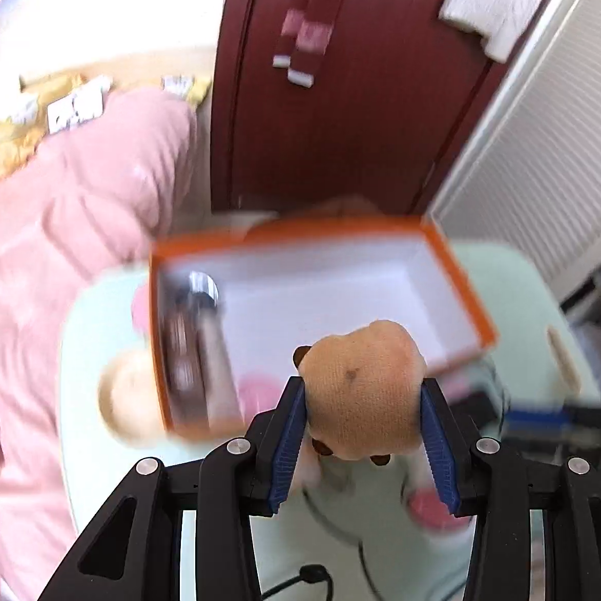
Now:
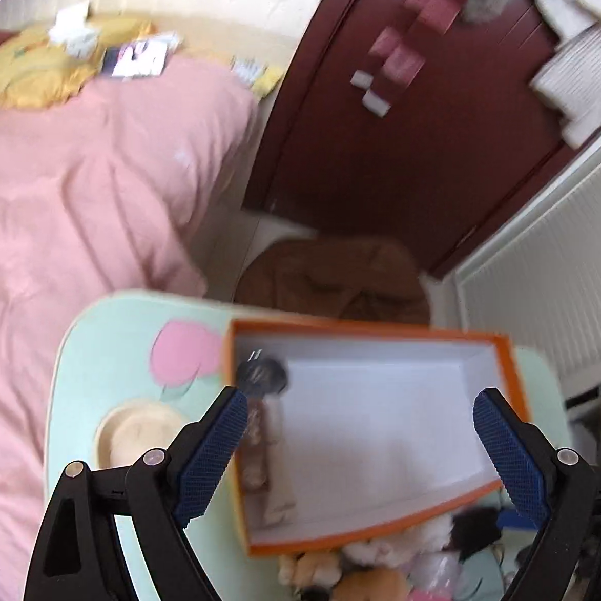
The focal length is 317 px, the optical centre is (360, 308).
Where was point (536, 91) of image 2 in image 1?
[447, 21]
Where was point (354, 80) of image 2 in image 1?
[275, 63]
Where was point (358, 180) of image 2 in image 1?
[309, 151]
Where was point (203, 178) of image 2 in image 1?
[161, 184]
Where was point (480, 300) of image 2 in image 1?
[460, 231]
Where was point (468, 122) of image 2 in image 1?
[393, 68]
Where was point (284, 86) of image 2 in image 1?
[215, 89]
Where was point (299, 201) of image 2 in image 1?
[262, 188]
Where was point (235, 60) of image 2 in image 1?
[165, 81]
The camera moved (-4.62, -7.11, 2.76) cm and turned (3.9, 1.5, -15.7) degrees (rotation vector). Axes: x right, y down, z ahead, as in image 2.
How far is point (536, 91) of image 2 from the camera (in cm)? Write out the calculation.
Match in image 1: (447, 21)
Lens distortion: too large to triangulate
Estimated depth ≈ 57.6 cm
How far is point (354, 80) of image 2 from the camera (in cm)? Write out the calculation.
Match in image 1: (275, 63)
Lens distortion: too large to triangulate
Estimated depth ≈ 64.0 cm
